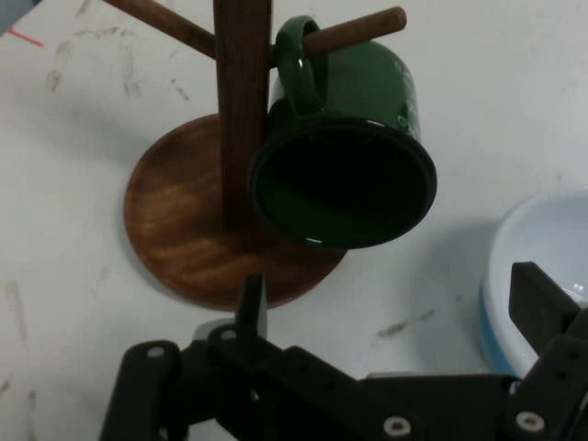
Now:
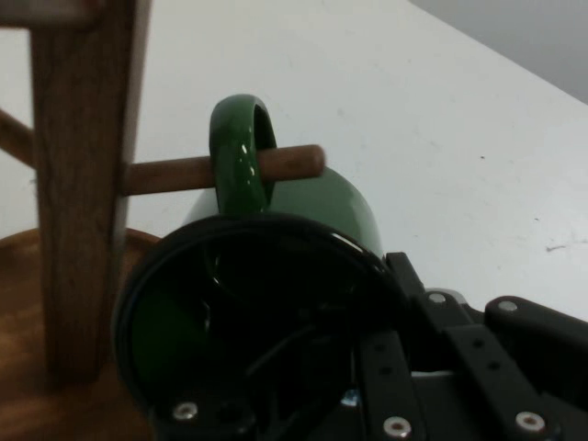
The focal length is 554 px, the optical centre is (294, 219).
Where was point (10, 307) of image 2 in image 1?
[188, 177]
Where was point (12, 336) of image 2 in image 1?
[195, 196]
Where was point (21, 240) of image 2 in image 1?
[183, 131]
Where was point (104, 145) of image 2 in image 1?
[259, 31]
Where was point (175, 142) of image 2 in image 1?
hidden
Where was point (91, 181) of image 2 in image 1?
[251, 58]
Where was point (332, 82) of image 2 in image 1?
out of view
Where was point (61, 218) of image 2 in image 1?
[233, 89]
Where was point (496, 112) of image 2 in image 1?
out of view
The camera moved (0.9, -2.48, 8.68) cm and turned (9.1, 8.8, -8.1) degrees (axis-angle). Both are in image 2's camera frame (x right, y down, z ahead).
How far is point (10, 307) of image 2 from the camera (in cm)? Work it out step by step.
Match in image 1: (188, 177)
Lens distortion: small
Corrected for the turn = (188, 177) rotated by (-9.1, -8.8, 8.1) degrees = (98, 244)
Parallax in x = 98 - 10 = 88 px
Pixels from centre = 98 - 294 = -196 px
Depth = (focal length * move right - pixels from centre * move ahead) / parallax = (554 * 0.9 - (-196) * 8.68) / 88 = (498.6 - (-1701.28)) / 88 = 2199.88 / 88 = 25.0 cm
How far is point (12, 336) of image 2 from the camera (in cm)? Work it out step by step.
Match in image 1: (195, 196)
Lens distortion: small
Corrected for the turn = (195, 196) rotated by (-9.1, -8.8, 8.1) degrees = (102, 264)
Parallax in x = 102 - 12 = 90 px
Pixels from centre = 102 - 294 = -192 px
Depth = (focal length * move right - pixels from centre * move ahead) / parallax = (554 * 0.9 - (-192) * 8.68) / 90 = (498.6 - (-1666.56)) / 90 = 2165.16 / 90 = 24.1 cm
